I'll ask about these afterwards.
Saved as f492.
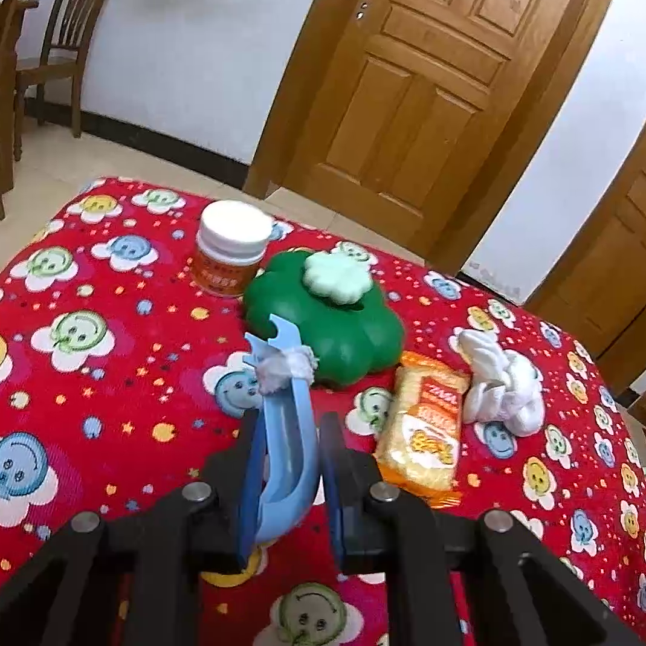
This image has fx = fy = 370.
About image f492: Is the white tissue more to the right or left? Right.
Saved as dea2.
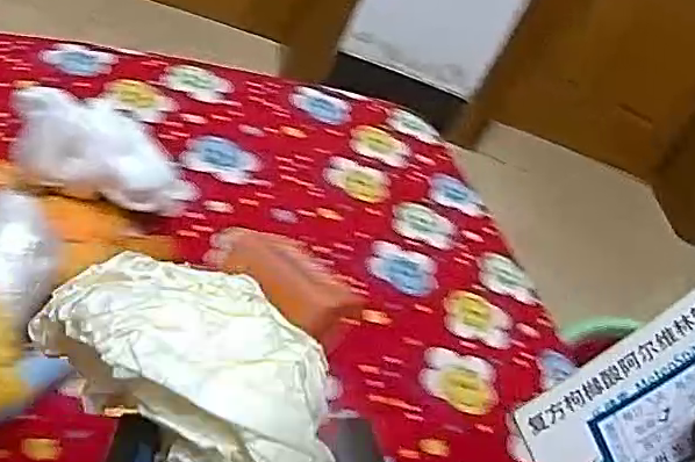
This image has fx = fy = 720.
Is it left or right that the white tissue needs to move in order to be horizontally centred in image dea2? Right.
